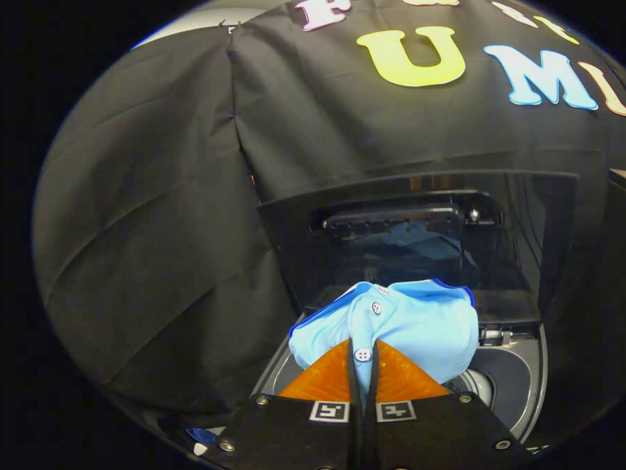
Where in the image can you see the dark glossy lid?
(418, 223)

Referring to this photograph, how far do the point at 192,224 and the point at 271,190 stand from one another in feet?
0.92

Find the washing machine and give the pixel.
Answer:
[529,397]

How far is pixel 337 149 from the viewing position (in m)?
0.66

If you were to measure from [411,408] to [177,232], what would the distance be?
2.236 feet

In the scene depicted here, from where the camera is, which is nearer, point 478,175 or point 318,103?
point 478,175

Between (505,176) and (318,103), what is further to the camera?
(318,103)

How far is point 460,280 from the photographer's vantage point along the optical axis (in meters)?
0.21

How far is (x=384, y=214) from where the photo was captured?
8.25 inches

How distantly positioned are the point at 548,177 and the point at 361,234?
0.658ft

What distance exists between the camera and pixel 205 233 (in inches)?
24.77

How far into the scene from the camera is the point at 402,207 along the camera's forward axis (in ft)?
0.66

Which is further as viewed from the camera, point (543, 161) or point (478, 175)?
point (543, 161)

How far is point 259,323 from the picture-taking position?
70.9 cm

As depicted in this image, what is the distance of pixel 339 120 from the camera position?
62.0cm

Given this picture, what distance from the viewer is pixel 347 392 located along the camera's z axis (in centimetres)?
7.5

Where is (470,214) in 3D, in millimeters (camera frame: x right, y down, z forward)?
(138, -24, 169)

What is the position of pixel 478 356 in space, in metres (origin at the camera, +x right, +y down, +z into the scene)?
(0.198, 0.179, 0.192)

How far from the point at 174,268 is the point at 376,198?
0.60 metres

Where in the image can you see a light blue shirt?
[414, 329]
